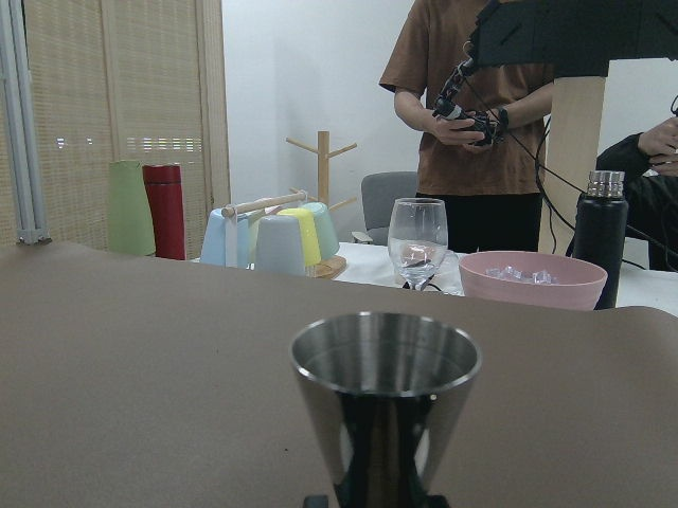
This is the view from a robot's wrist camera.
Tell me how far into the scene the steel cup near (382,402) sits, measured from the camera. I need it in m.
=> 0.103 meters
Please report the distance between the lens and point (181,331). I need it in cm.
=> 43.5 centimeters
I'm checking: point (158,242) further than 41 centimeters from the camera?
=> yes
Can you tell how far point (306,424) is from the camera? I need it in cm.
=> 29.3 centimeters
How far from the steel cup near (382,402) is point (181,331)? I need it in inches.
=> 14.4 inches
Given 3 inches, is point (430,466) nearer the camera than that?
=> no
